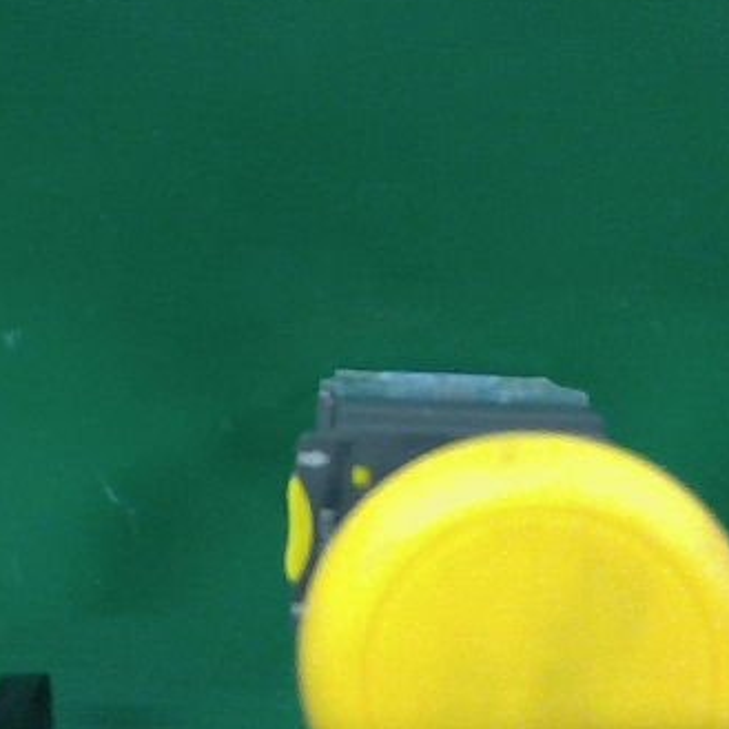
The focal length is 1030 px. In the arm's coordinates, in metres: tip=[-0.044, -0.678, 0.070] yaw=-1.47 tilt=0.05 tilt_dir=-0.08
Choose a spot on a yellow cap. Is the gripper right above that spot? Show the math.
Yellow cap: at (530, 654)
Spot straight below the gripper: (357, 692)
Error right in the image: about 0.014 m
Error up in the image: about 0.026 m
Image right, in the arm's axes = (cos(yaw), sin(yaw)) = (cos(-1.47), sin(-1.47)) = (0.101, -0.995)
Image up, in the arm's axes = (-sin(yaw), cos(yaw)) = (0.995, 0.101)
Move = error right * image right + error up * image up = 0.014 * (0.101, -0.995) + 0.026 * (0.995, 0.101) = (0.027, -0.011) m
Target = tip + move = (-0.044, -0.678) + (0.027, -0.011) = (-0.017, -0.689) m
Length of the move = sqrt(0.027^2 + (-0.011)^2) = 0.029 m
Lined up (within 0.02 m)? 0.029 >= 0.02, so no
